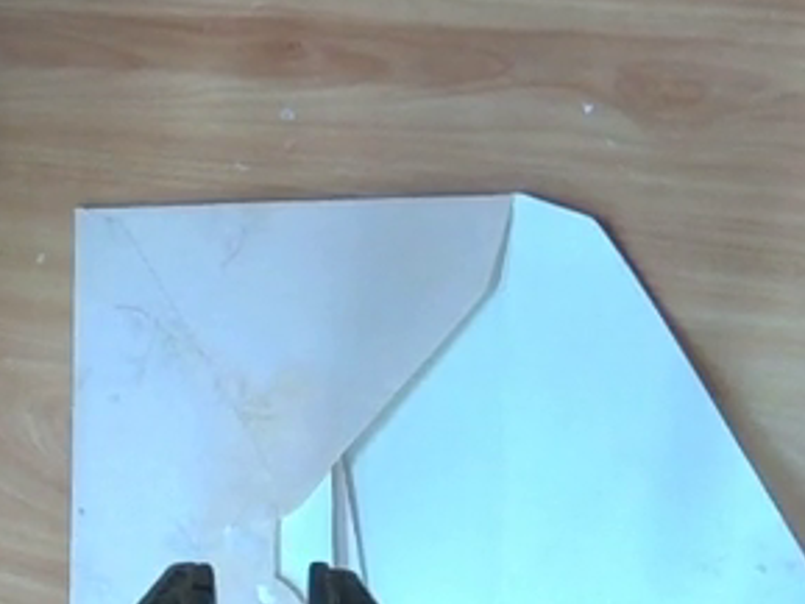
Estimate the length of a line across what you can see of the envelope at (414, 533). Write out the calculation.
Physical size ≈ 16.8 cm
Opposite edges: (73, 544), (783, 522)
Size in pixels = √((783 - 73)² + (544 - 522)²) = 710 px
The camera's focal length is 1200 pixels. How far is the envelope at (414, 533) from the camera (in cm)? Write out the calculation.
Distance = focal length × physical size / size in pixels = 1200 × 16.8 / 710 = 28.4 cm
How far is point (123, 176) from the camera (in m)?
0.30
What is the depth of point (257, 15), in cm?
28.1
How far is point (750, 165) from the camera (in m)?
0.24
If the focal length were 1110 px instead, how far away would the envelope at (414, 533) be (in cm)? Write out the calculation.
Distance = focal length × physical size / size in pixels = 1110 × 16.8 / 710 = 26.3 cm
